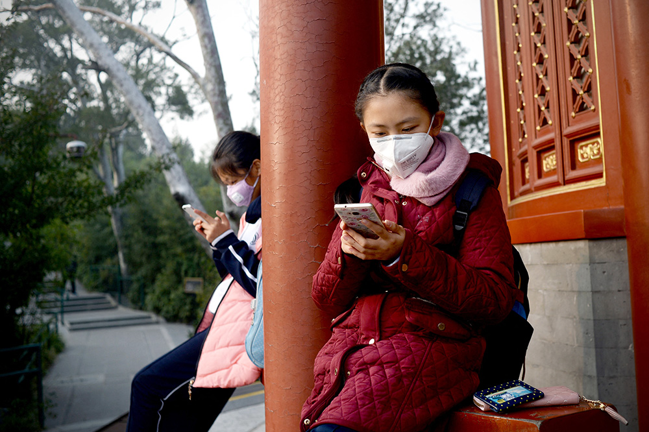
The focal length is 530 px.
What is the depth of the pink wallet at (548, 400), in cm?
139.8
